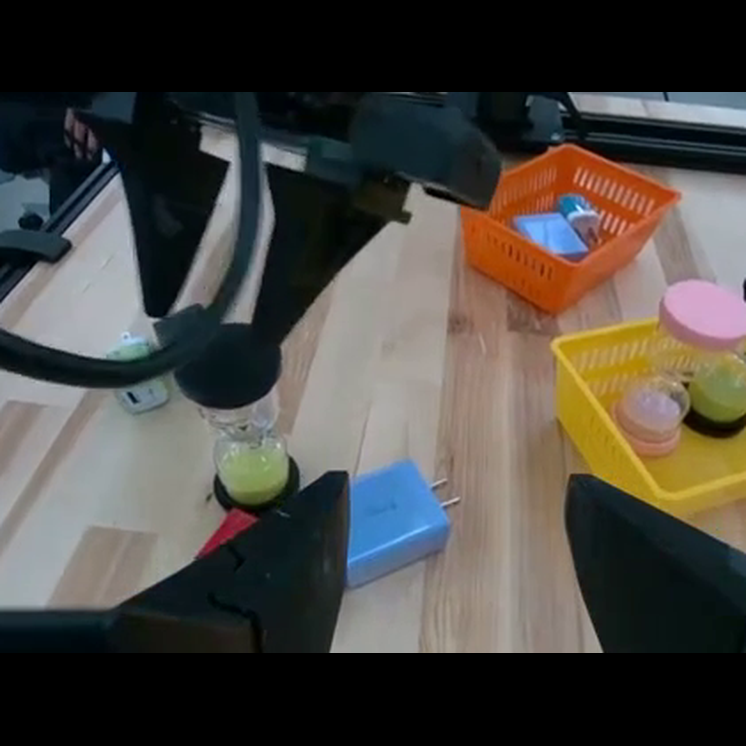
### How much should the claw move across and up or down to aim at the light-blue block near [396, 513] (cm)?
left 1.5 cm, then down 9.6 cm

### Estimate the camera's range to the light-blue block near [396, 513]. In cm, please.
28.3 cm

